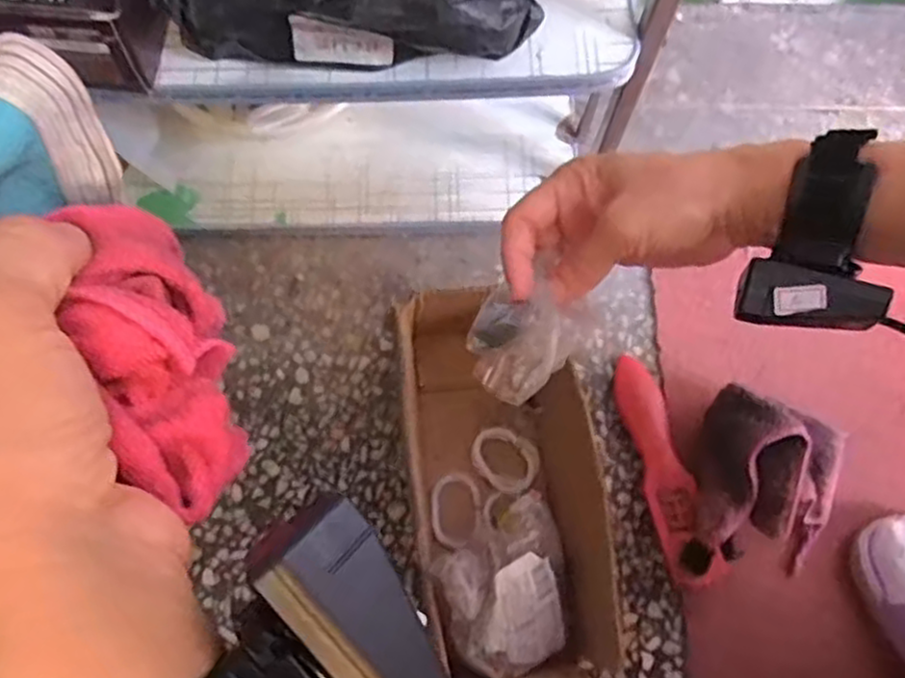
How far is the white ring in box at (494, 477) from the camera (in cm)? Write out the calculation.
Endpoints: (471, 460), (540, 460)
Physical size ≈ 5.5 cm
Size in the image = 540 − 471 = 69 px
Focal length ≈ 740 px
Distance = focal length × physical size ÷ size in the image = 740 × 5.5 ÷ 69 = 59.0 cm
